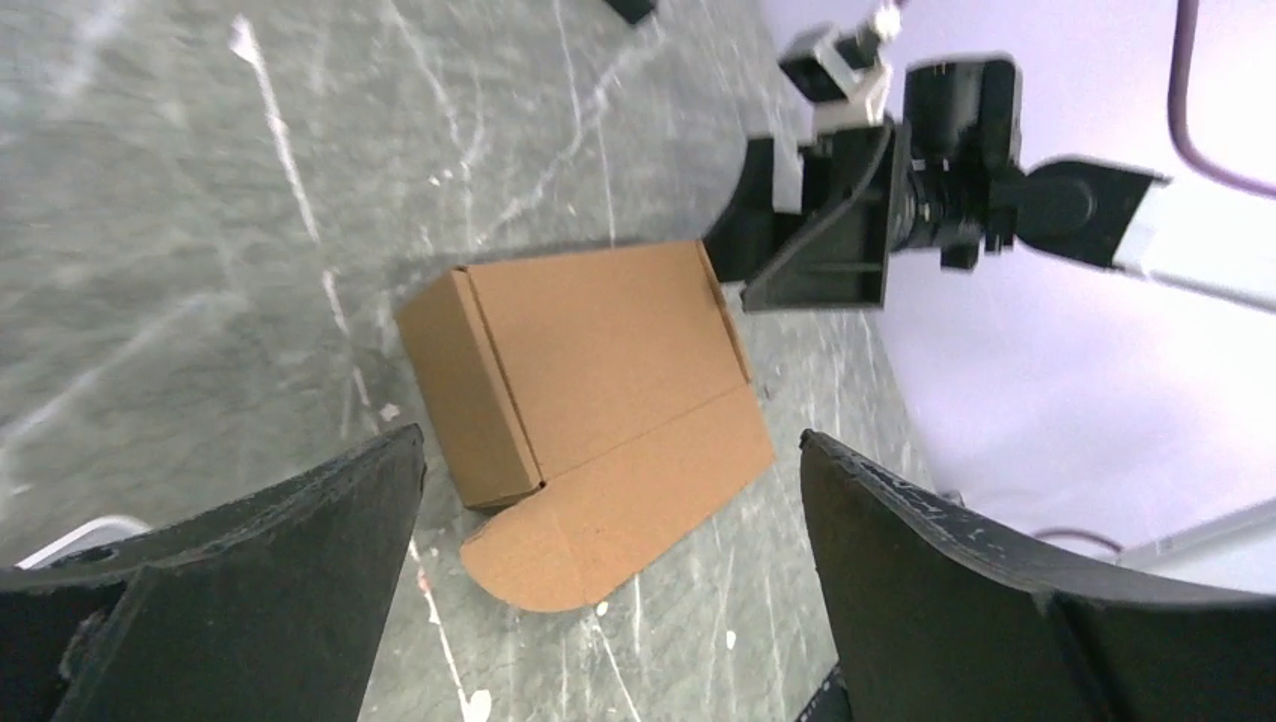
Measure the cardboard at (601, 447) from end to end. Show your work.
Physical size ≈ 14.0 cm
Opposite edges: (550, 258), (635, 572)
Size in pixels = √((635 - 550)² + (572 - 258)²) = 325 px
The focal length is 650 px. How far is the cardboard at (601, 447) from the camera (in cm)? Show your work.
Distance from the camera = focal length × physical size / size in pixels = 650 × 14.0 / 325 = 28.0 cm
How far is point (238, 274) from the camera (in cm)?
24.0
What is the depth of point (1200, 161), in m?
0.57
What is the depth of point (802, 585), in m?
0.46
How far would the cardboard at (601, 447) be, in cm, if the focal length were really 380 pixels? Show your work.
Distance from the camera = focal length × physical size / size in pixels = 380 × 14.0 / 325 = 16.4 cm
